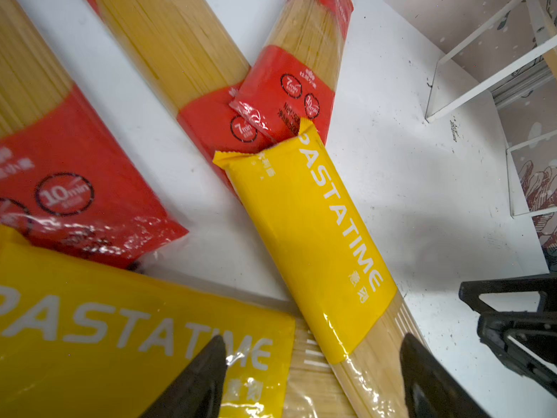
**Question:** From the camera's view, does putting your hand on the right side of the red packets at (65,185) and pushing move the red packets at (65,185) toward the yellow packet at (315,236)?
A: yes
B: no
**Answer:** B

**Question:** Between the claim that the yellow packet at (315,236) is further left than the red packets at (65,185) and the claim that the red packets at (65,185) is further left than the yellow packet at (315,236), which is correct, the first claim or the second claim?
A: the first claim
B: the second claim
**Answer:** B

